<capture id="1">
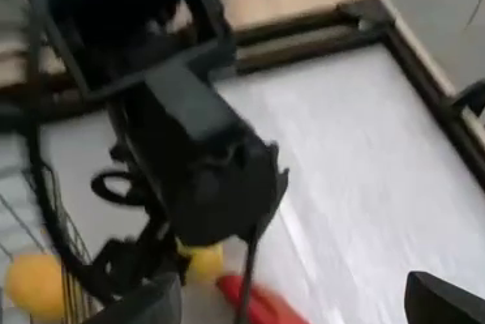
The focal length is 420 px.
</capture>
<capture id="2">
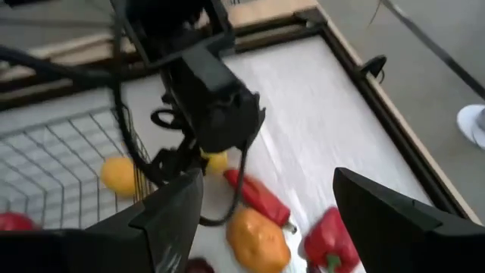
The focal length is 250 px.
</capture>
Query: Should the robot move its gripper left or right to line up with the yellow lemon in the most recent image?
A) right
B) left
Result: B) left
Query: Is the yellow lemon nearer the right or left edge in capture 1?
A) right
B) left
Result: B) left
